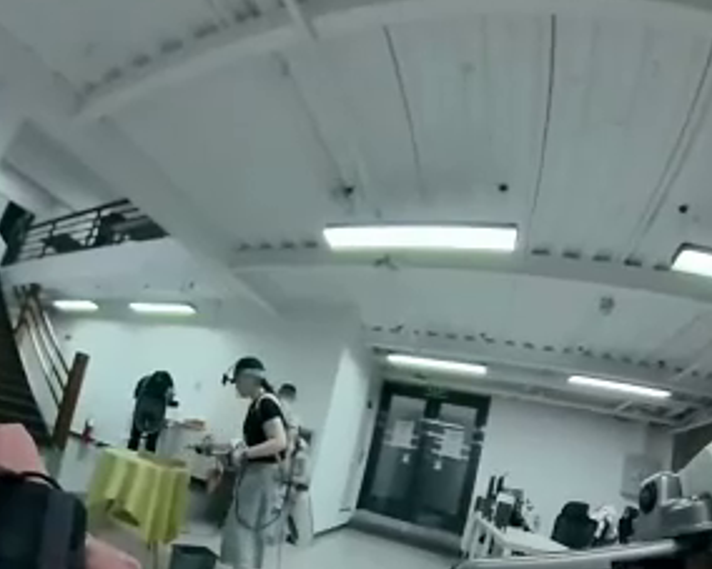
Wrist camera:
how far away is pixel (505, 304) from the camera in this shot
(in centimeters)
390.7 cm.
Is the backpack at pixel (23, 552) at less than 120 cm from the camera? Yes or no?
Yes.
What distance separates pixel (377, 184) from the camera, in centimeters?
276.1 cm.
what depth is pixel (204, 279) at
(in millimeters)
4676 mm.
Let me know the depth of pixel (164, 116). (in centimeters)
236.1 cm.
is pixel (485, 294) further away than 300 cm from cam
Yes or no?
Yes.
